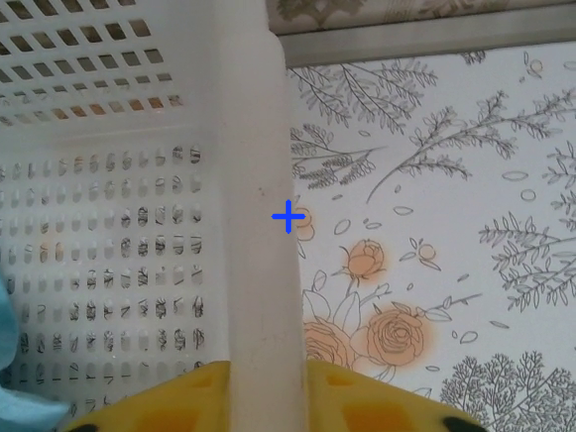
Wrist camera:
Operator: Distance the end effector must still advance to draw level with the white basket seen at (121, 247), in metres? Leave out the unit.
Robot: 0.111
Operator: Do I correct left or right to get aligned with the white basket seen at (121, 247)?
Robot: left
